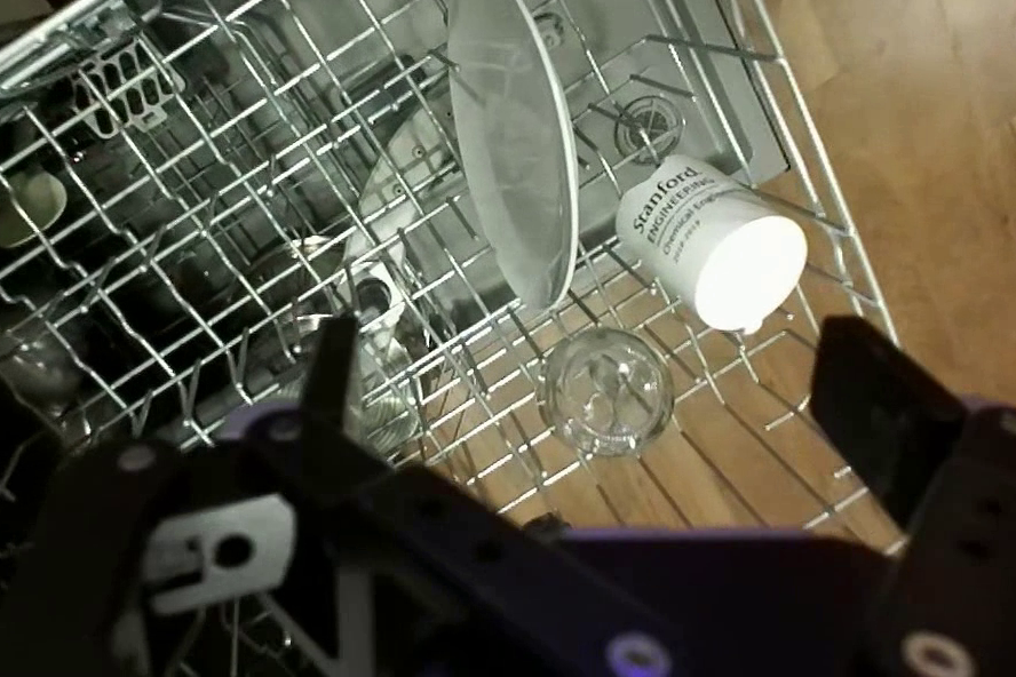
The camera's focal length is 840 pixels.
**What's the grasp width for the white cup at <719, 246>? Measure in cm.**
I'd put it at 7.8 centimeters.

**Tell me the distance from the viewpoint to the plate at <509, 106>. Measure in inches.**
Approximately 18.5 inches.

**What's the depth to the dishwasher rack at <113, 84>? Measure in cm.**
About 71.5 centimeters.

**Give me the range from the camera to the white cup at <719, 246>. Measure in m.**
The depth is 0.497 meters.

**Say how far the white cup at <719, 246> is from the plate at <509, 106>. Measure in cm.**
Estimated: 15.1 centimeters.

